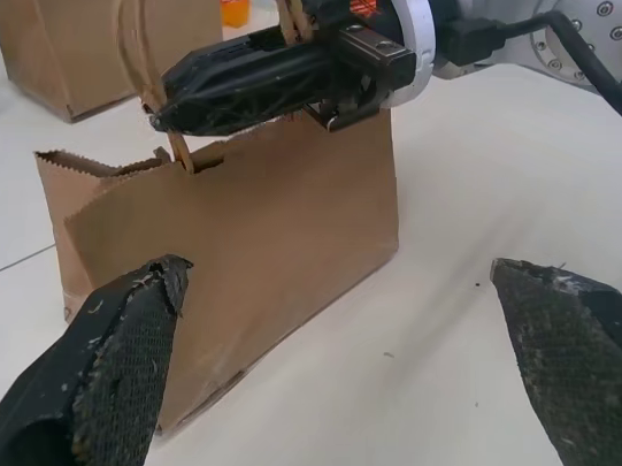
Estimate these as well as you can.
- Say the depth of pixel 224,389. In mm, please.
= 250
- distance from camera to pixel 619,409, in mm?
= 65
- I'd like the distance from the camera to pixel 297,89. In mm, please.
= 175
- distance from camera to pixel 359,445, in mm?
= 231
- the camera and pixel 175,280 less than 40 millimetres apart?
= no
